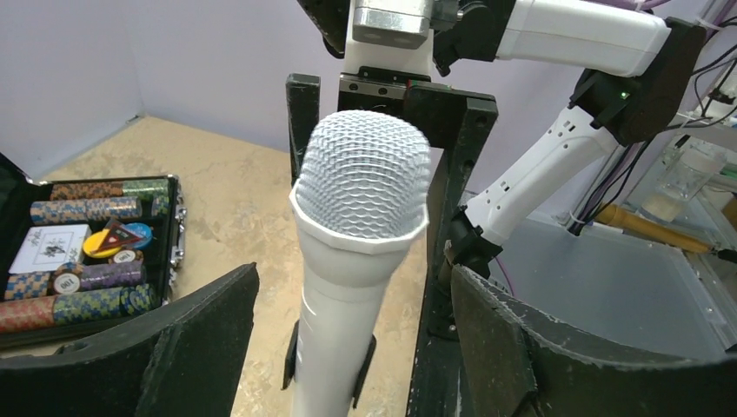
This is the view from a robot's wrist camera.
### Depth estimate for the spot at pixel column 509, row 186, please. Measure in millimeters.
That's 466 millimeters.

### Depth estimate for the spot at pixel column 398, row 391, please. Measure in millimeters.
That's 481 millimeters.

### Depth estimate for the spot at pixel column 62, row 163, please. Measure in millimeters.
That's 696 millimeters.

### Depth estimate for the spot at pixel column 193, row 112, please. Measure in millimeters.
That's 878 millimeters.

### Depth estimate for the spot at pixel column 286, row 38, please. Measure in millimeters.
That's 724 millimeters.

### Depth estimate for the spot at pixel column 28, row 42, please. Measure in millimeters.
That's 612 millimeters.

